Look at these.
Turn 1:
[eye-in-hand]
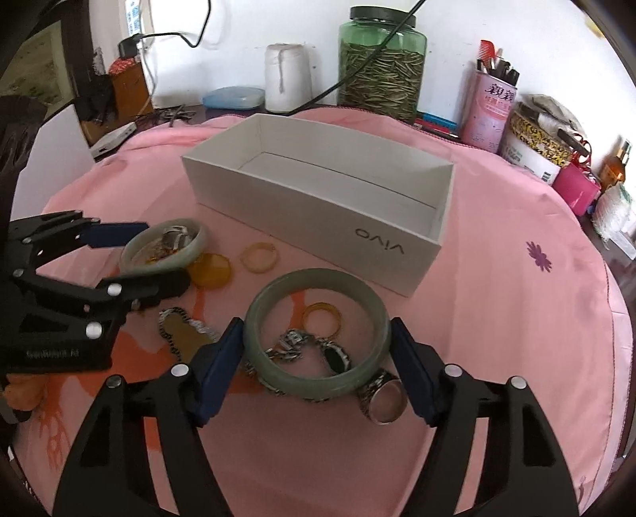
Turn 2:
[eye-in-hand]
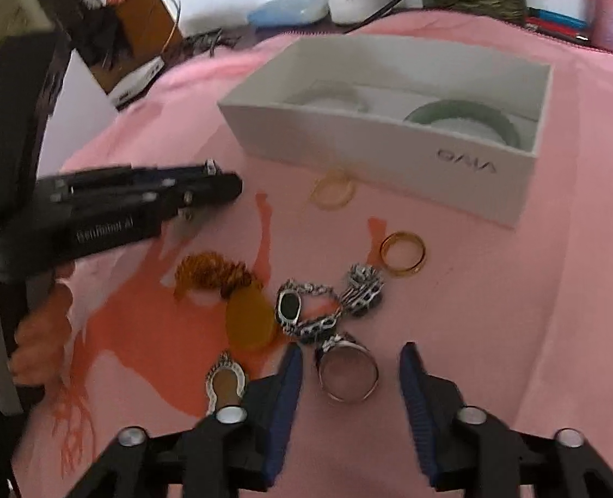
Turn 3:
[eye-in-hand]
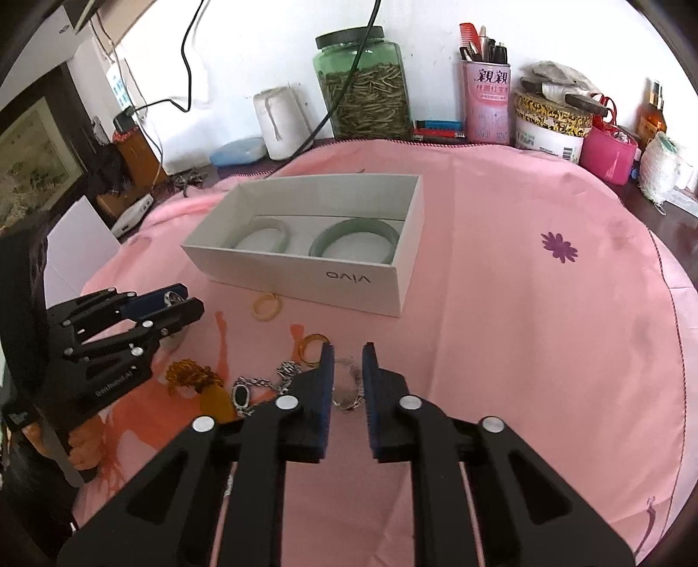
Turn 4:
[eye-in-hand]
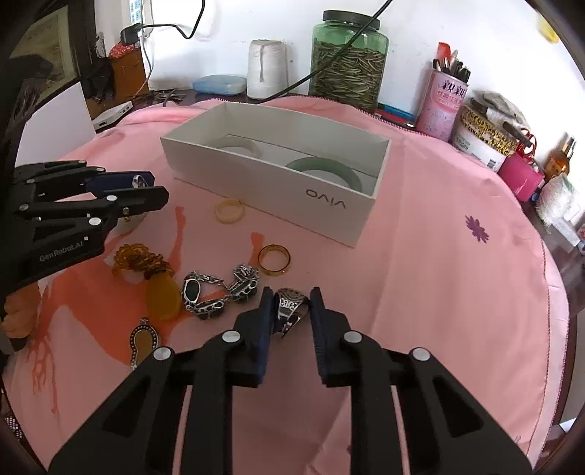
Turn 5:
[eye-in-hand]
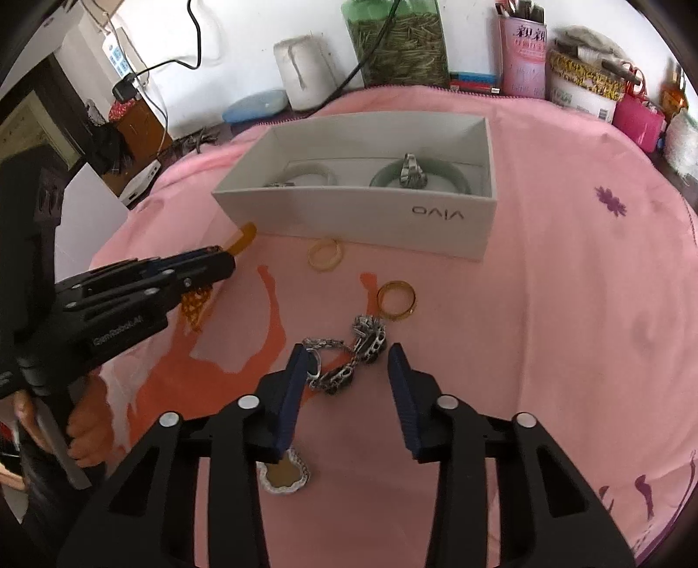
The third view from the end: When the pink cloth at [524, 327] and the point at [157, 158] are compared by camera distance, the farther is the point at [157, 158].
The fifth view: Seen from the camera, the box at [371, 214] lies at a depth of 14.1cm.
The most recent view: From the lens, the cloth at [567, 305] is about 11.1cm away.
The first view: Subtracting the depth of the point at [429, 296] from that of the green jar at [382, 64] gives 7.7cm.
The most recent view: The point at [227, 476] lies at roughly 4.6cm from the camera.
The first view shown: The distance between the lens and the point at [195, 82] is 38.7cm.
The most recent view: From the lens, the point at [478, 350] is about 11.7cm away.
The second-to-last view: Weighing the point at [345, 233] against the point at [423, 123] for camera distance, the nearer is the point at [345, 233].
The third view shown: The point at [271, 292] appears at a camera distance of 20.1cm.
